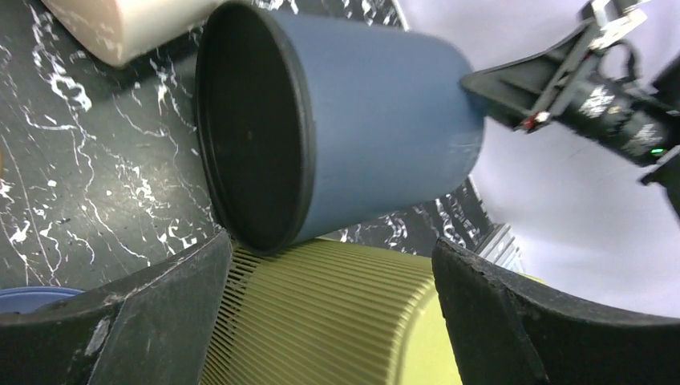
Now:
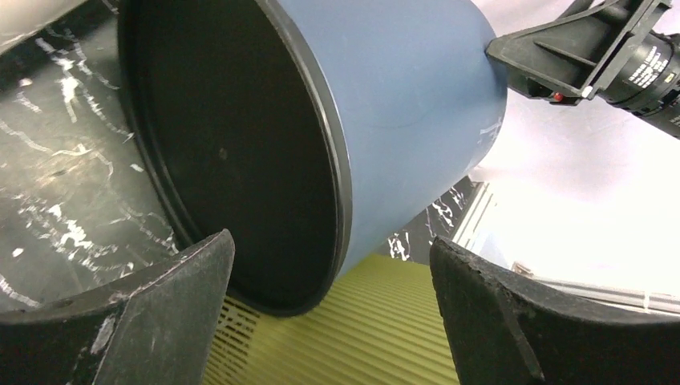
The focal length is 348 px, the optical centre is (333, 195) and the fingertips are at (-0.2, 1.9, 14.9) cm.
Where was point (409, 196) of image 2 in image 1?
[377, 183]
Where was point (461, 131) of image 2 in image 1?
[433, 143]
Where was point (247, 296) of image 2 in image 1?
[252, 245]
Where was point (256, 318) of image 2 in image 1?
[256, 263]
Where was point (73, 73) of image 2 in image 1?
[166, 83]
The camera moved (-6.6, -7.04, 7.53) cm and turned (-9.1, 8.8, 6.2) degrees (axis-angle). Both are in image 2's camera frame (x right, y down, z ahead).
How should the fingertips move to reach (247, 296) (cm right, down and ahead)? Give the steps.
Same point in image 1: (252, 245)
Lens distortion: small
Without the rotation = (252, 245) rotated by (9.1, -8.8, -6.2) degrees = (198, 202)
Parallax in y = 202 - 296 = -94 px
Pixels from centre = 202 - 195 = 7 px
Depth = (focal length × move down - pixels from centre × move ahead) / parallax = (348 × (-7.04) - 7 × 7.53) / (-94) = (-2449.92 - 52.71) / (-94) = -2502.63 / (-94) = 26.6 cm
Right of the camera = (x - centre x) × depth / focal length = (247 - 333) × 26.6 / 348 = -6.6 cm
Down from the camera = (y - centre y) × depth / focal length = (296 - 195) × 26.6 / 348 = 7.7 cm
From the fingertips = (right, down, depth) - fingertips = (-6.6, 7.7, 26.6) - (-0.2, 1.9, 14.9) = (-6.4, 5.8, 11.7) cm
Between the fingers? no
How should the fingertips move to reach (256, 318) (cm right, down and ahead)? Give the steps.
Same point in image 1: (256, 263)
Lens distortion: small
Without the rotation = (256, 263) rotated by (9.1, -8.8, -6.2) degrees = (205, 220)
Parallax in y = 220 - 318 = -98 px
Pixels from centre = 220 - 195 = 25 px
Depth = (focal length × move down - pixels from centre × move ahead) / parallax = (348 × (-7.04) - 25 × 7.53) / (-98) = (-2449.92 - 188.25) / (-98) = -2638.17 / (-98) = 26.9 cm
Right of the camera = (x - centre x) × depth / focal length = (256 - 333) × 26.9 / 348 = -6.0 cm
Down from the camera = (y - centre y) × depth / focal length = (318 - 195) × 26.9 / 348 = 9.5 cm
From the fingertips = (right, down, depth) - fingertips = (-6.0, 9.5, 26.9) - (-0.2, 1.9, 14.9) = (-5.8, 7.6, 12.0) cm
Between the fingers? no
